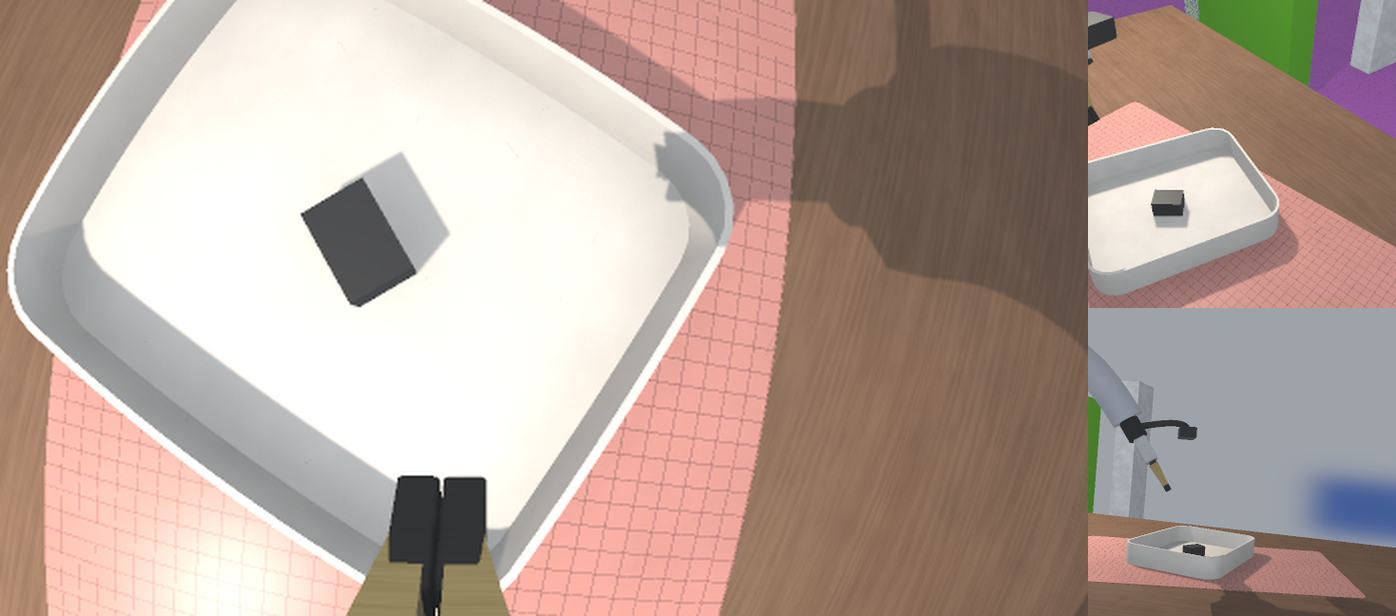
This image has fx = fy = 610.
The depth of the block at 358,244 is 234 millimetres.
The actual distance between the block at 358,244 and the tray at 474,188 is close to 61 millimetres.
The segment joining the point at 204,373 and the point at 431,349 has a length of 105 millimetres.
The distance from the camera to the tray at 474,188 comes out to 268 millimetres.
